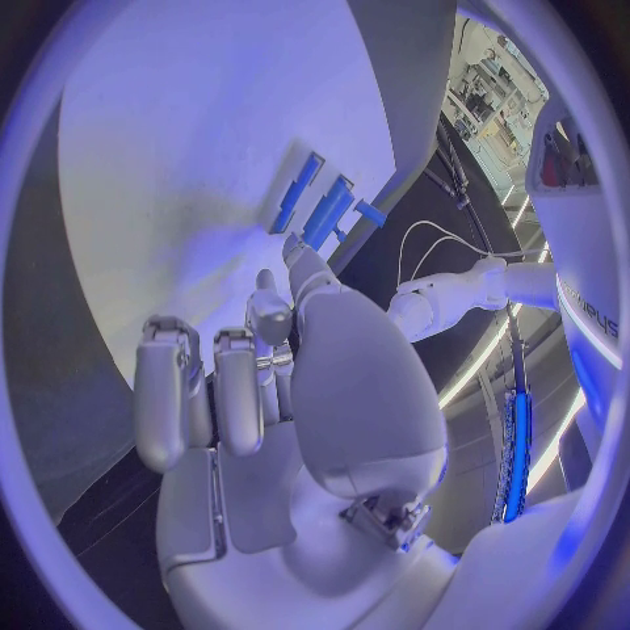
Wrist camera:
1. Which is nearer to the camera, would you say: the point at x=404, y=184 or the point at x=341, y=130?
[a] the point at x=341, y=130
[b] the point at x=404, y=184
[a] the point at x=341, y=130
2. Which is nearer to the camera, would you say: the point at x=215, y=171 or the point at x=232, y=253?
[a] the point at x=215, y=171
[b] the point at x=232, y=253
[a] the point at x=215, y=171
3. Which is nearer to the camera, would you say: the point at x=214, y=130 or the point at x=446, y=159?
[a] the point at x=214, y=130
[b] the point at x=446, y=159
[a] the point at x=214, y=130
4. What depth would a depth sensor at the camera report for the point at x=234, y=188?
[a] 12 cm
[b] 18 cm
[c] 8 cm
[c] 8 cm
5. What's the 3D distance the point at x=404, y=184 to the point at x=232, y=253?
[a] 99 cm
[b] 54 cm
[b] 54 cm
